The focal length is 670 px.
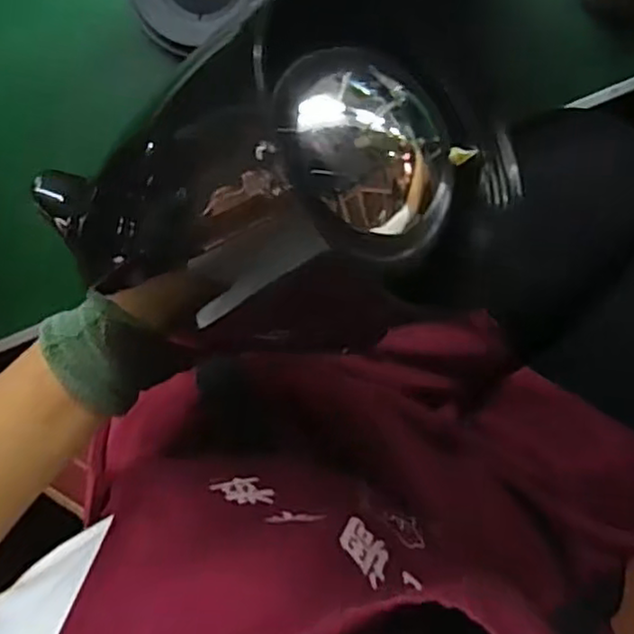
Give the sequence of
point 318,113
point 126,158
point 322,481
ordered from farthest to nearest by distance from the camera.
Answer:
point 322,481, point 126,158, point 318,113

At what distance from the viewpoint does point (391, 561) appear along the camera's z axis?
0.336 metres

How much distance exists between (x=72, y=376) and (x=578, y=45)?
426 millimetres

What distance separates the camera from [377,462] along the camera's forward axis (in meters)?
0.465

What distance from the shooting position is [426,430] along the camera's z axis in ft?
1.641

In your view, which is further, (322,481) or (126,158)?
(322,481)

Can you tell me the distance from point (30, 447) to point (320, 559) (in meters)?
0.164

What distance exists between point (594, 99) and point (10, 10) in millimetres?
481

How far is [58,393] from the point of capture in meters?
0.365

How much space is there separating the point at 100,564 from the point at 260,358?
0.199 meters

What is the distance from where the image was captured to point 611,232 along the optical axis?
48.7 centimetres

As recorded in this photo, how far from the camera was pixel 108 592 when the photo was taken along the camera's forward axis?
0.857ft

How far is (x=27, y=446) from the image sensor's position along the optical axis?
367mm

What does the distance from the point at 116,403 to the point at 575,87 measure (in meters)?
0.401

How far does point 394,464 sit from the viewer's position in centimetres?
46.7

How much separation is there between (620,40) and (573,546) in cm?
37.6

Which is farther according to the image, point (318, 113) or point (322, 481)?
point (322, 481)

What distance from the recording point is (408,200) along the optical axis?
25.1 cm

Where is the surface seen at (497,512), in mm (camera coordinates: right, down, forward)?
(127, 128, 492)

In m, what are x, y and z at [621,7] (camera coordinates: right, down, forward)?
(0.239, -0.240, 0.469)

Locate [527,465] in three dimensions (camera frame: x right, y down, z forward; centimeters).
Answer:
(16.0, 10.5, 52.8)

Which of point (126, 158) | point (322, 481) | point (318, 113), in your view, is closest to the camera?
point (318, 113)
